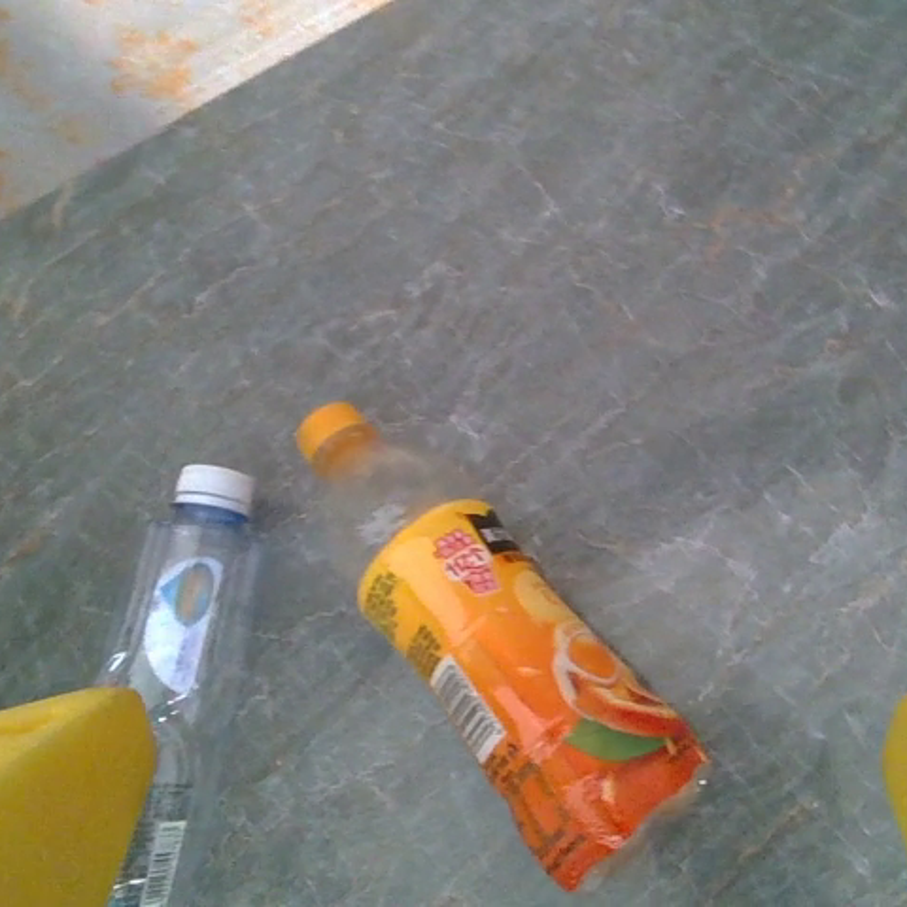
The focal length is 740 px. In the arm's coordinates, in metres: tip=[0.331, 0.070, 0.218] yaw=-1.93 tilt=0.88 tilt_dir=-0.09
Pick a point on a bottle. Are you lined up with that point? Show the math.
Bottle: at (590, 756)
Going straight down, the gripper lands at: (665, 737)
Gap right in the image ≈ -0.022 m
Gap up in the image ≈ -0.005 m
Image right, in the arm's axes = (cos(yaw), sin(yaw)) = (cos(-1.93), sin(-1.93)) = (-0.352, -0.936)
Image up, in the arm's axes = (-sin(yaw), cos(yaw)) = (0.936, -0.352)
Move = gap right × image right + gap up × image up = -0.022 × (-0.352, -0.936) + (-0.005) × (0.936, -0.352) = (0.003, 0.022) m
New position = tip + move = (0.331, 0.070) + (0.003, 0.022) = (0.334, 0.092) m
Distance to move = √(0.003² + 0.022²) = 0.022 m
Lined up (within 0.02 m)? 0.022 ≥ 0.02, so no
